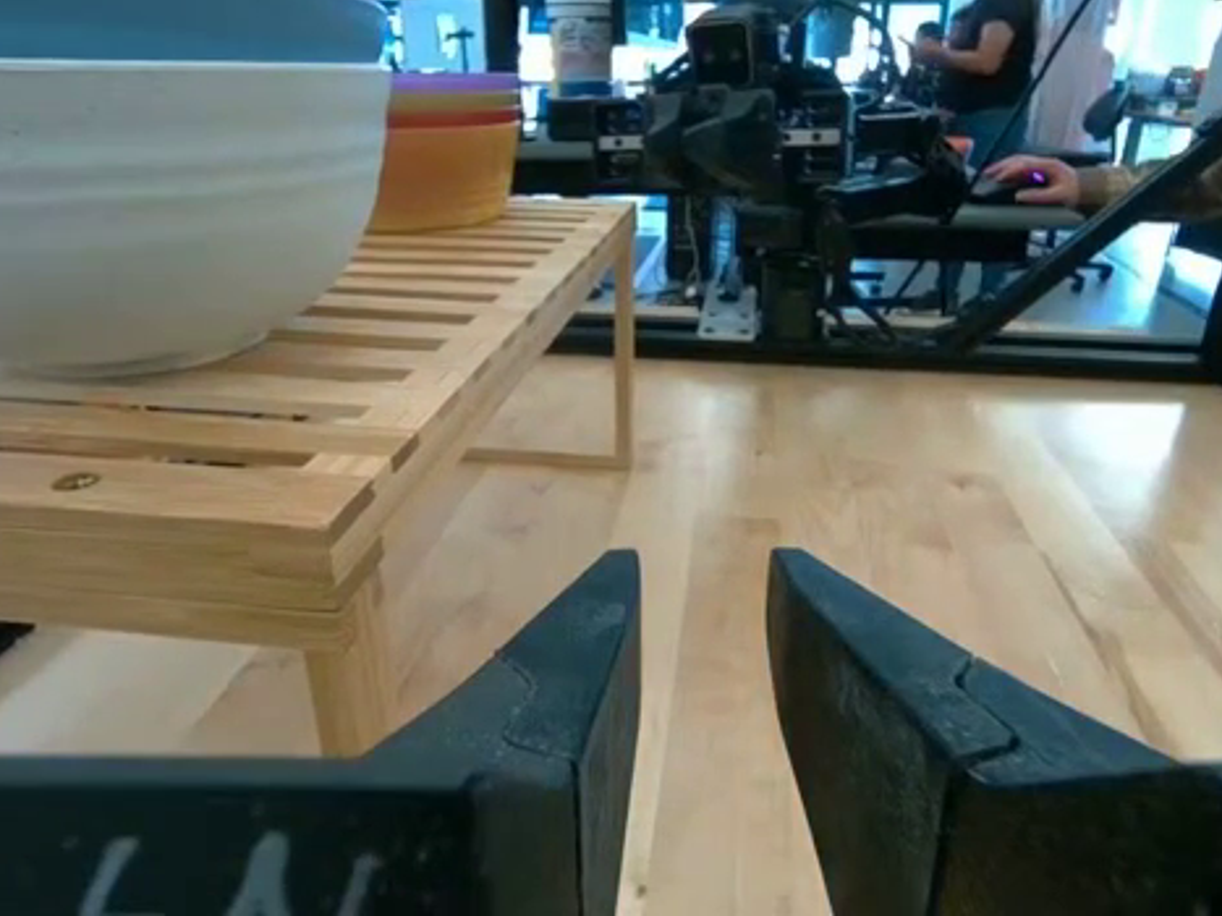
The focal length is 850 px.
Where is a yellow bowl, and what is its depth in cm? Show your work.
Location: (448, 166)
Edge pixels: (441, 128), (448, 225)
Apparent size = sqrt((448 - 441)^2 + (225 - 128)^2) = 97 px
True size: about 4.3 cm
Distance from the camera = focal length * true size / apparent size = 850 * 4.3 / 97 = 37.7 cm
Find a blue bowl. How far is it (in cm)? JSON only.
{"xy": [150, 17], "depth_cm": 15.4}
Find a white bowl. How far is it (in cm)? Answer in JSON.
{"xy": [82, 218], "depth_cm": 16.3}
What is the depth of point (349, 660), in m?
0.16
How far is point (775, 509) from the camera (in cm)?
50.3
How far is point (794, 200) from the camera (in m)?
0.70
